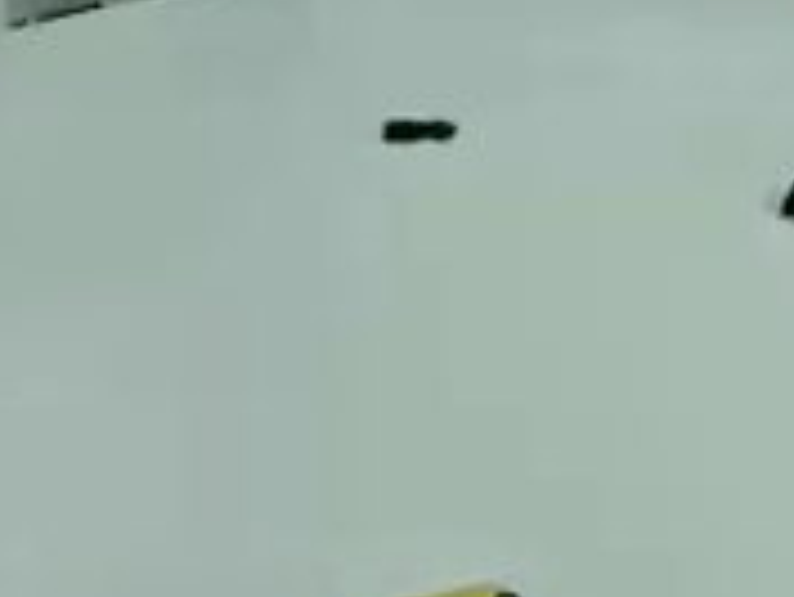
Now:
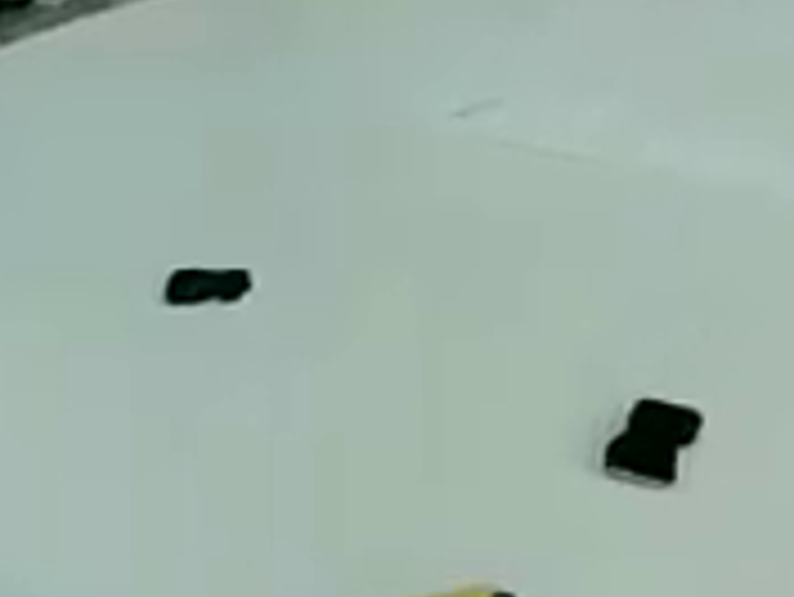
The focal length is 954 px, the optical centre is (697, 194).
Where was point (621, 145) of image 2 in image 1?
[715, 71]
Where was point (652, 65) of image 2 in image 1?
[718, 28]
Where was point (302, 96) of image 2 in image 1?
[427, 37]
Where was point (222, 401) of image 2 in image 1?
[464, 191]
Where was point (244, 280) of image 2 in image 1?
[447, 129]
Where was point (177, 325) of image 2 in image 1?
[399, 154]
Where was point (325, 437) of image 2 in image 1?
[561, 207]
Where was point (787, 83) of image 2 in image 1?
out of view
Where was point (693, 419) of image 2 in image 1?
out of view
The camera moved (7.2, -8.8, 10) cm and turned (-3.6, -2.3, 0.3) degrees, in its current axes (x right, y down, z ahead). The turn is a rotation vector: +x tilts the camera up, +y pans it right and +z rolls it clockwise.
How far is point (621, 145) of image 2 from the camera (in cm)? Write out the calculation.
Same point in image 1: (715, 71)
Lens distortion: small
Corrected for the turn = (715, 71) rotated by (3.6, 2.3, -0.3) degrees = (753, 9)
Parallax in y = 9 - 145 = -136 px
Pixels from centre = 9 - 194 = -185 px
Depth = (focal length * move down - pixels from centre * move ahead) / parallax = (954 * (-8.8) - (-185) * 10) / (-136) = (-8395.2 - (-1850)) / (-136) = -6545.2 / (-136) = 48.1 cm
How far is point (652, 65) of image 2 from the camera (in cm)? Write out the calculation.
Same point in image 1: (718, 28)
Lens distortion: small
Corrected for the turn = (718, 28) rotated by (3.6, 2.3, -0.3) degrees = (756, -35)
Parallax in x = 756 - 652 = 104 px
Pixels from centre = 756 - 697 = 59 px
Depth = (focal length * move right - pixels from centre * move ahead) / parallax = (954 * 7.2 - 59 * 10) / 104 = (6868.8 - 590) / 104 = 6278.8 / 104 = 60.4 cm
